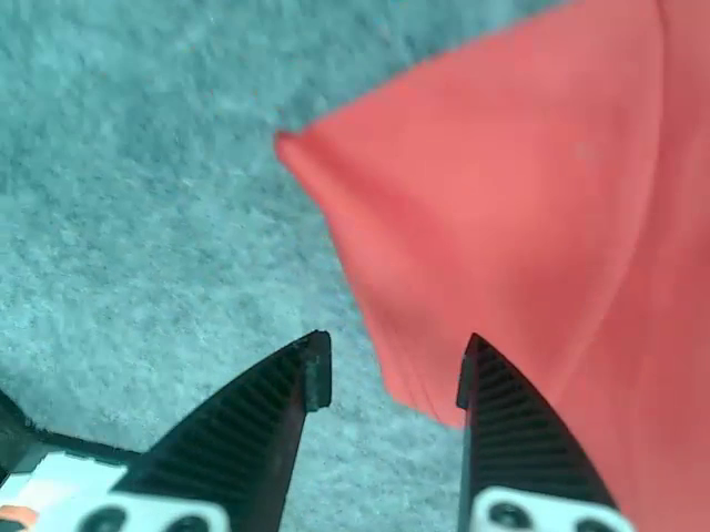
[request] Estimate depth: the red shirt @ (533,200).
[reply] Somewhere near 0.135 m.
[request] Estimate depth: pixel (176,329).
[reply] Somewhere near 0.180 m.
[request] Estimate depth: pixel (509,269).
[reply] Somewhere near 0.149 m.
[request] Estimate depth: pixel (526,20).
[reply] Somewhere near 0.110 m.
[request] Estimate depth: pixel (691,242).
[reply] Somewhere near 0.131 m.
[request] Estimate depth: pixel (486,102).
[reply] Somewhere near 0.121 m.
